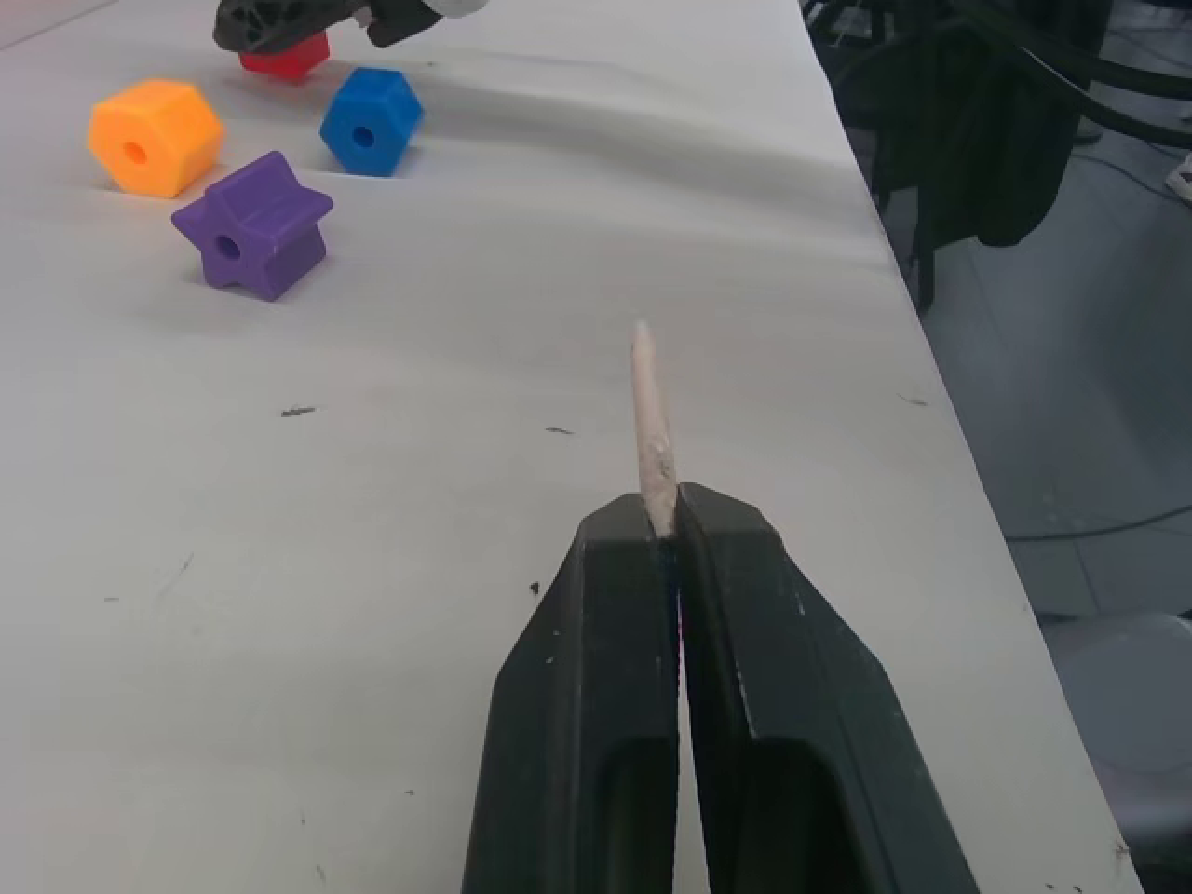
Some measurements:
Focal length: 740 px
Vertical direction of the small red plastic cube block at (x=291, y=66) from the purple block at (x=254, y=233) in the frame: up
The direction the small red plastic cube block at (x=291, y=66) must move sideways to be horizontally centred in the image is right.
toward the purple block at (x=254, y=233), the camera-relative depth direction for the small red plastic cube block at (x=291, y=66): closer
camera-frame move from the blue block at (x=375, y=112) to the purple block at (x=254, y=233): 1.6cm left, 5.7cm down and 5.4cm back
